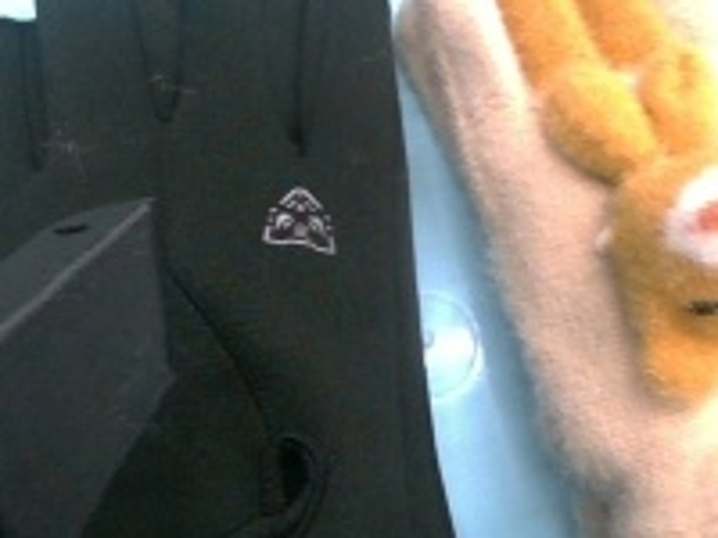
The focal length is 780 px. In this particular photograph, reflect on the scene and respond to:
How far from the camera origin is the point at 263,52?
6.57 inches

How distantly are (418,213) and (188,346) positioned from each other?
6.9cm

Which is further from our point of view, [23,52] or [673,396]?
[23,52]

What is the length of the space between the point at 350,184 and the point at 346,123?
1.4cm

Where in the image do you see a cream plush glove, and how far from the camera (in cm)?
(694, 371), 12.9 cm

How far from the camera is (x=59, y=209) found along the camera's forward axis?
0.152m

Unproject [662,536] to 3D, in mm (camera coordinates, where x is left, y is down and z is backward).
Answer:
(-52, 46, -129)

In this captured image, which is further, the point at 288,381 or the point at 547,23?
the point at 547,23

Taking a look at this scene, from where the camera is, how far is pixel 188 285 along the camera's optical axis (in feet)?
0.476

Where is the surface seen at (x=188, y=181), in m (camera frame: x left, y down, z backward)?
(0.032, -0.017, -0.153)

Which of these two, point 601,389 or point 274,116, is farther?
point 274,116

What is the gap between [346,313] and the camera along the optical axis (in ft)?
0.493

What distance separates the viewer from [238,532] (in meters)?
0.130

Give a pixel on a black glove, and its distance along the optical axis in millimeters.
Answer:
(231, 303), 145 millimeters

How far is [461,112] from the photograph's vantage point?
0.565 feet

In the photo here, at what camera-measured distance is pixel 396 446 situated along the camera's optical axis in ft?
0.480

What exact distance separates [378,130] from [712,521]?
0.100 m

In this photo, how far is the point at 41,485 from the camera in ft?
0.244

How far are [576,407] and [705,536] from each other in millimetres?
31
